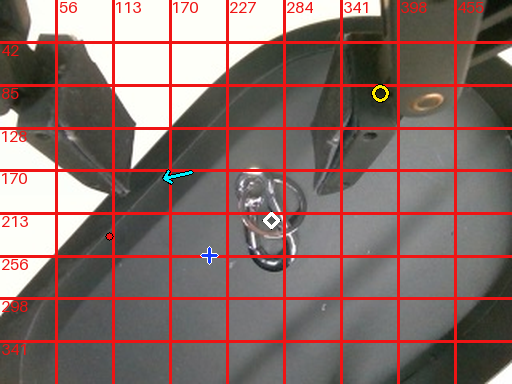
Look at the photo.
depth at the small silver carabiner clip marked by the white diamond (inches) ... 6.6
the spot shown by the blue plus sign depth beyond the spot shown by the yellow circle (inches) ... 4.1
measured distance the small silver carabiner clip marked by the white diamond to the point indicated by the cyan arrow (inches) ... 2.3
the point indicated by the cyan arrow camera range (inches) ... 6.8
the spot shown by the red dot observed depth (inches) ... 7.1
